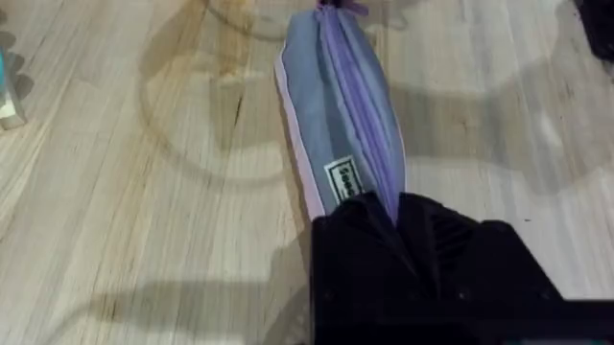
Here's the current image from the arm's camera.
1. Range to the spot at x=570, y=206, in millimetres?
316mm
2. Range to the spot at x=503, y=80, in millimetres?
364mm
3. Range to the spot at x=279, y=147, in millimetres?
293mm
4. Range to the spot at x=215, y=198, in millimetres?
268mm
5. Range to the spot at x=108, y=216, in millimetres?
251mm
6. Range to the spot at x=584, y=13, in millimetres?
422mm
